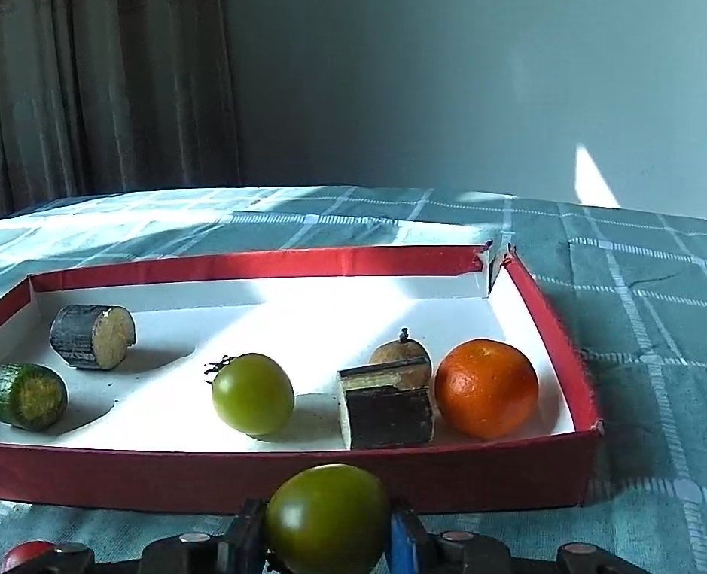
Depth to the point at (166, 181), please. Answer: approximately 52.0 in
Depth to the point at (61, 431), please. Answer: approximately 9.3 in
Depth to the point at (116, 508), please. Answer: approximately 7.4 in
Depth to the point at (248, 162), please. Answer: approximately 57.1 in
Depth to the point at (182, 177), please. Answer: approximately 52.5 in
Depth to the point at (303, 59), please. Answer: approximately 50.0 in
